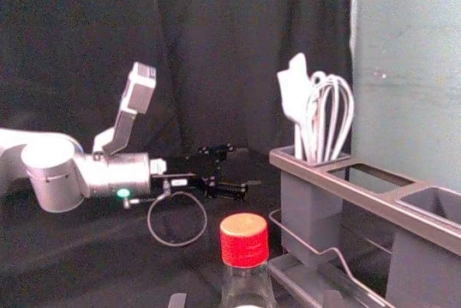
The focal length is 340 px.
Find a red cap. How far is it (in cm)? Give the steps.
Location: (243, 231)
Endpoints: (242, 213), (246, 268)
Apparent size = sqrt((246 - 242)**2 + (268 - 213)**2) = 55 px
Real size ~ 3.5 cm
Depth = focal length * real size / apparent size = 340 * 3.5 / 55 = 21.6 cm
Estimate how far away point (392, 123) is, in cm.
87.0
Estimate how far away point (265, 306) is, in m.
0.217
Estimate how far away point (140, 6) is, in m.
0.753
